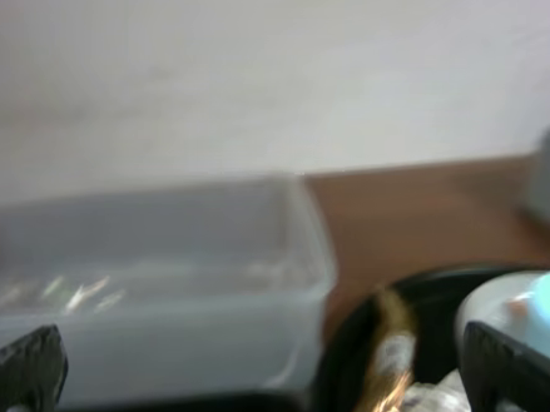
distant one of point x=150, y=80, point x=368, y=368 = point x=150, y=80
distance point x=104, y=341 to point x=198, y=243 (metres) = 0.192
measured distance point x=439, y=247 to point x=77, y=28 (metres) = 0.522
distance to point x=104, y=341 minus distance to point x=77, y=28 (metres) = -0.270
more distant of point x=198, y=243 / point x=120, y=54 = point x=120, y=54
